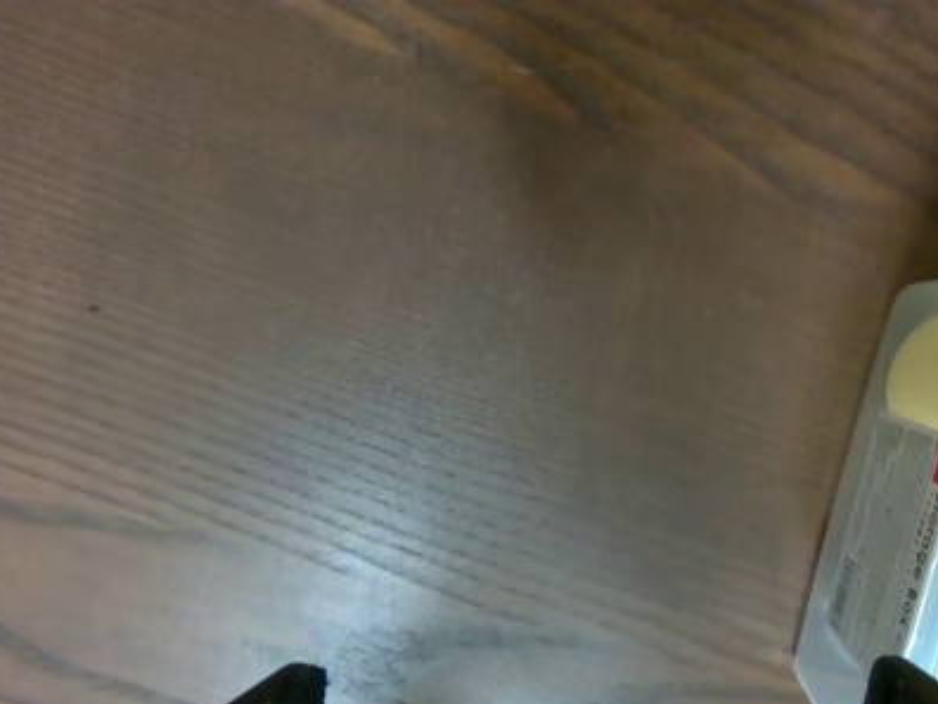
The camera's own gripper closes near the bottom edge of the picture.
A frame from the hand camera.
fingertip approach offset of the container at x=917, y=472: 5.2 inches.
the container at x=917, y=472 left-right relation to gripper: Right.
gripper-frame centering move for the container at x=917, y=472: Right by 4.1 inches and down by 1.7 inches.
